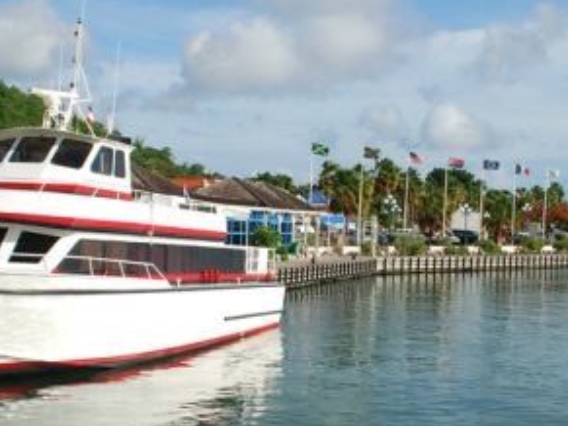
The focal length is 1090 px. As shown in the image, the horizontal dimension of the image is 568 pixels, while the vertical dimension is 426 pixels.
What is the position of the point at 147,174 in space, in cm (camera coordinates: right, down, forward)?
(-586, -164, 4713)

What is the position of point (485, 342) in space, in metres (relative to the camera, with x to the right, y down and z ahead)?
(6.62, 4.28, 35.47)

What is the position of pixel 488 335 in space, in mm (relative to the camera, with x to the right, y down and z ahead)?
(7233, 4308, 38003)

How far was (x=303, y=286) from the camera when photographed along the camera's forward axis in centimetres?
5738

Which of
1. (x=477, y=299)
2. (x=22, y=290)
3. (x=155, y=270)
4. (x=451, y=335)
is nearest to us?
(x=22, y=290)

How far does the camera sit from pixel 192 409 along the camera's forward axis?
22.5m

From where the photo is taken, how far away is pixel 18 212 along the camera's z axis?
77.8 ft

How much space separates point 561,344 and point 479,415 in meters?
14.4

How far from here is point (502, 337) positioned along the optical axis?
37483 millimetres

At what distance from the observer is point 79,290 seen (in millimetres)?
24125

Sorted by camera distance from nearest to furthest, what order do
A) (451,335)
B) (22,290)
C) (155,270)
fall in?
(22,290) < (155,270) < (451,335)

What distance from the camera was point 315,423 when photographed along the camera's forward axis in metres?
21.4

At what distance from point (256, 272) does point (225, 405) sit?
12584 mm

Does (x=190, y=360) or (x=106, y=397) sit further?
(x=190, y=360)

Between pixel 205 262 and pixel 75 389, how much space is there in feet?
25.0

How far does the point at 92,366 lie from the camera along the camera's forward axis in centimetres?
2517

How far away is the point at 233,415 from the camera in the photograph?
72.2 ft

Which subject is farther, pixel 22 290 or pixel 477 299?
pixel 477 299

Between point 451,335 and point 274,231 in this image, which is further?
point 274,231

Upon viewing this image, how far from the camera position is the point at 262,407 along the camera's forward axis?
23048 millimetres

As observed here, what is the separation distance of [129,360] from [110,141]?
5.28 m

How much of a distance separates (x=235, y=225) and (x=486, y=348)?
35.1ft

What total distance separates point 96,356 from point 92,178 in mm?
4071
